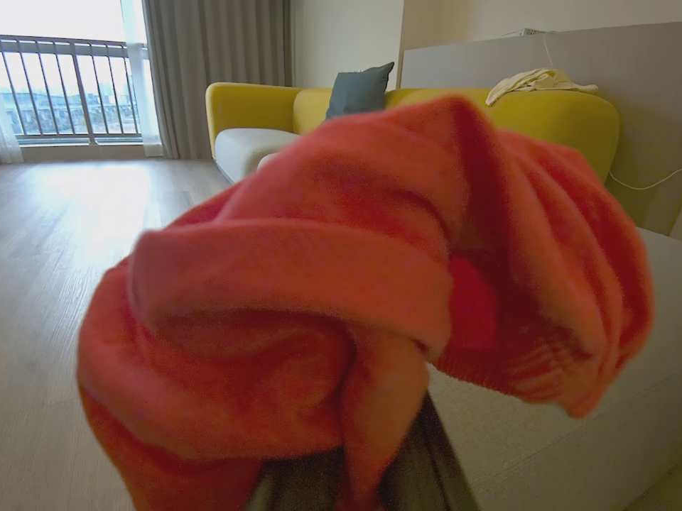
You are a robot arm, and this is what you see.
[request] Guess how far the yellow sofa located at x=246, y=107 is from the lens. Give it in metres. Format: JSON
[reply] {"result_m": 2.67}
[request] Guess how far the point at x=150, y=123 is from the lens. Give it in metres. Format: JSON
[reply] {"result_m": 3.27}
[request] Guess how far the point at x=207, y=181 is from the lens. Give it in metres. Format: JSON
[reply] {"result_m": 2.49}
